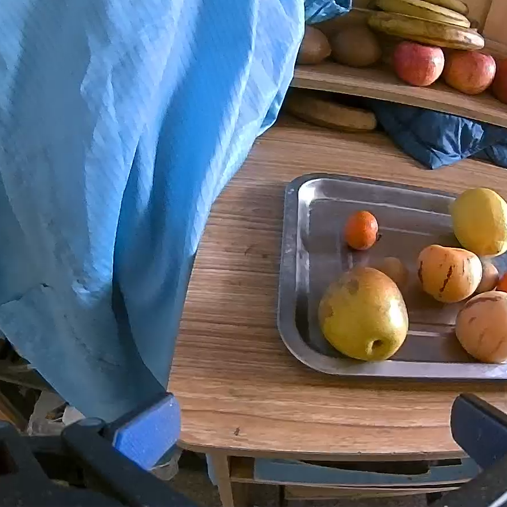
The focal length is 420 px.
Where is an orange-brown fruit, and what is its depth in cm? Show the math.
Position in the image: (447, 272)
Edges: (444, 301), (452, 247)
Apparent span = √((452 - 444)² + (301 - 247)²) = 55 px
Physical span ≈ 3.8 cm
Distance from the camera = focal length · physical span / apparent span = 420 · 3.8 / 55 = 29.0 cm
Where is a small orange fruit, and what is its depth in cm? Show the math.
Position in the image: (361, 231)
Edges: (361, 210), (361, 249)
Apparent span = 249 - 210 = 39 px
Physical span ≈ 3.0 cm
Distance from the camera = focal length · physical span / apparent span = 420 · 3.0 / 39 = 32.3 cm
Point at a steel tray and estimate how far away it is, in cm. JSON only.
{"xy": [412, 216], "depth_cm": 37.2}
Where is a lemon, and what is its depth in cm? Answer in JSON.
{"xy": [482, 216], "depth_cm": 32.3}
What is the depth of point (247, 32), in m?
0.27
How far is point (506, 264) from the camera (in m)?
0.36
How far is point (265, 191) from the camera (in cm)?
36.7
